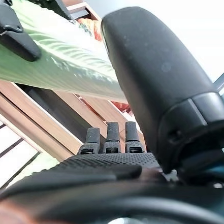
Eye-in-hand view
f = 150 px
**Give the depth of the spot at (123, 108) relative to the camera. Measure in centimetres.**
53.5

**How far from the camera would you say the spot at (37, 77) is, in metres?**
0.206

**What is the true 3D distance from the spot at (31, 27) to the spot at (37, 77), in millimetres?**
61

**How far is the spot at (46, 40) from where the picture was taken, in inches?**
7.7

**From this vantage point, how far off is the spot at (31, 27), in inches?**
7.7

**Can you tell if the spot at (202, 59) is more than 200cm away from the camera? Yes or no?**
No.

